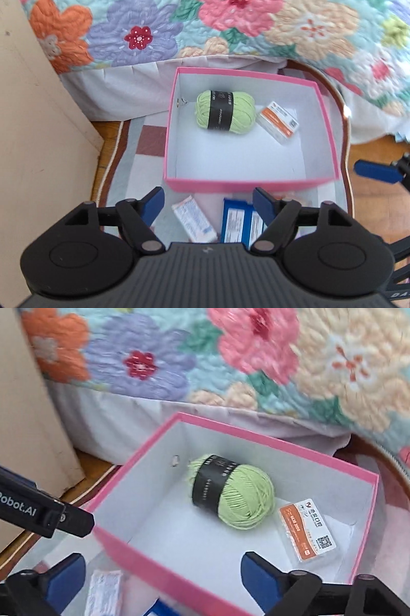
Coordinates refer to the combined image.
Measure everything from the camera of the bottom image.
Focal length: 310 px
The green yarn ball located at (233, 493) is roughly 8 centimetres across.
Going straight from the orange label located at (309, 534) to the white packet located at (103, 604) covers 27 centimetres.
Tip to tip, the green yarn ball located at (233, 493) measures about 12 centimetres.
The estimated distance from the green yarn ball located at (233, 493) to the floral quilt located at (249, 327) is 21 centimetres.
